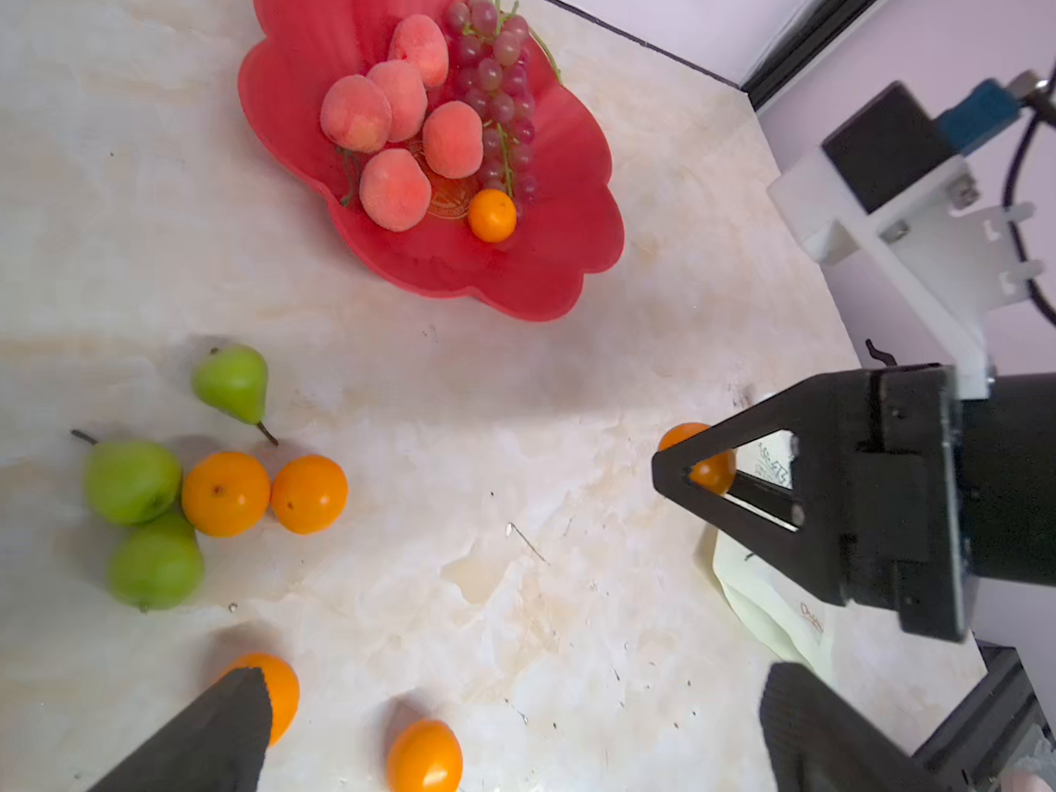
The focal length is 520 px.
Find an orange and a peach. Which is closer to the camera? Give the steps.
Orange: pixel (226, 486), depth ≈ 21.0 cm
Peach: pixel (356, 107), depth ≈ 29.4 cm
Compare the depths: 21.0 < 29.4
Closer to the camera: orange
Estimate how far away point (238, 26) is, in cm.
32.3
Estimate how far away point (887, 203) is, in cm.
16.1
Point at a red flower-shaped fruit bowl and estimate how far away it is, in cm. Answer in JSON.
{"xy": [329, 10], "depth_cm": 31.9}
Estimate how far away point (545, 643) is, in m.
0.291
